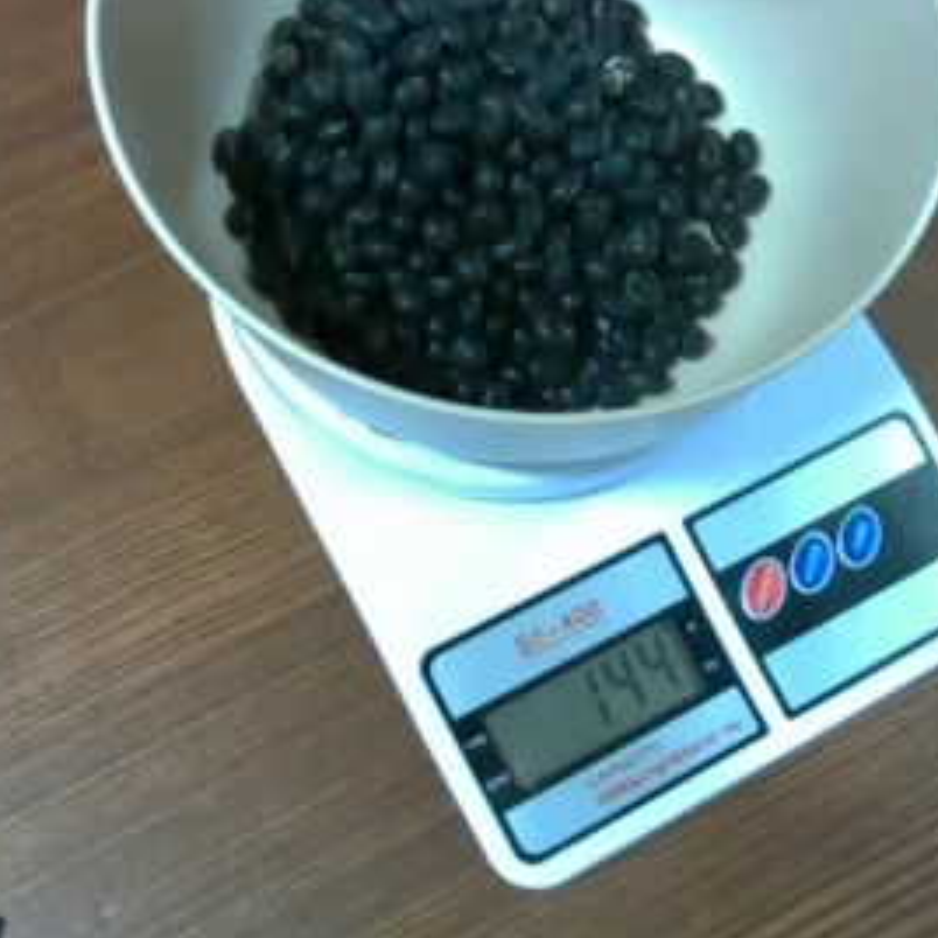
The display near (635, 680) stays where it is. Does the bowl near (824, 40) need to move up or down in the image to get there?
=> Down.
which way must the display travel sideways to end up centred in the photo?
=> Left.
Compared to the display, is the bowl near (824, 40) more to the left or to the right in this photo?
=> Right.
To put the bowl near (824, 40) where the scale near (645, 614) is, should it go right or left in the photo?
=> Left.
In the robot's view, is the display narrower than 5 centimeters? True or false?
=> True.
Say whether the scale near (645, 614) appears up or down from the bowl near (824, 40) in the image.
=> Down.
